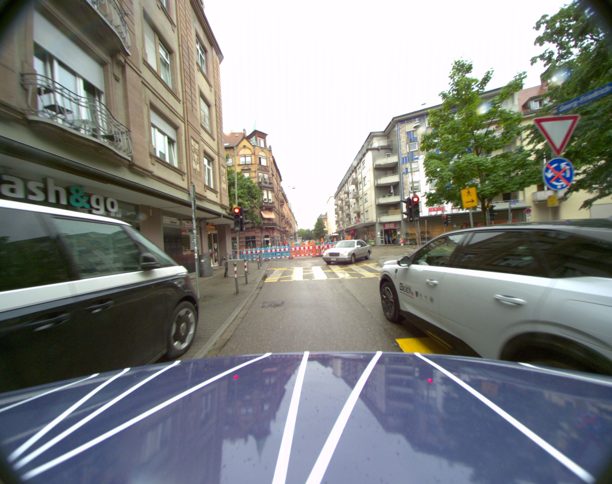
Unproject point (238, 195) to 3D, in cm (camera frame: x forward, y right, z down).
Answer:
(3210, -1022, -723)

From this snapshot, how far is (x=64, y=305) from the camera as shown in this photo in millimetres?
1585

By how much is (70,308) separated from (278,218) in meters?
46.2

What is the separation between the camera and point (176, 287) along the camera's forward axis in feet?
10.1

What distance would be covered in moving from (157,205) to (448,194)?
38.7ft

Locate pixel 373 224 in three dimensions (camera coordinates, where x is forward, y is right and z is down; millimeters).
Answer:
(32325, 9993, -3042)

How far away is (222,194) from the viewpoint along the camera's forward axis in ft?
48.1

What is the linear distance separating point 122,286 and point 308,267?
11.5m

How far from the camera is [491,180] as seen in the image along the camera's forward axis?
8456 mm

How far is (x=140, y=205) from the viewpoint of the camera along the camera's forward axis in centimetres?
669

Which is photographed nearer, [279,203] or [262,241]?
[262,241]

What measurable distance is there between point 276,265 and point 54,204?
12054mm

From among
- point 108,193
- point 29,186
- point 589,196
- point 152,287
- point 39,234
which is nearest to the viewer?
point 39,234

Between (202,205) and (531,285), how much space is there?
13.1m

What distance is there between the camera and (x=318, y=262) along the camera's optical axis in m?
15.8

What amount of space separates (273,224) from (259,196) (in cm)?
682

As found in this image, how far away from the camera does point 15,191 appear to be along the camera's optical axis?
3.76m

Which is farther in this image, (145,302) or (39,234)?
(145,302)

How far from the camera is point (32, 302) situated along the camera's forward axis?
1415 mm

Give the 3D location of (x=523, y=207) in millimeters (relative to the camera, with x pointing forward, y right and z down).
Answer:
(23915, 24045, -4086)

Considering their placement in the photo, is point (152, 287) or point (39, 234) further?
point (152, 287)

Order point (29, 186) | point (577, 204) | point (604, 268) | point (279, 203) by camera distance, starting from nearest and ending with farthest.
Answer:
point (604, 268)
point (29, 186)
point (577, 204)
point (279, 203)

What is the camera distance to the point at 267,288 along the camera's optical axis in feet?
25.6
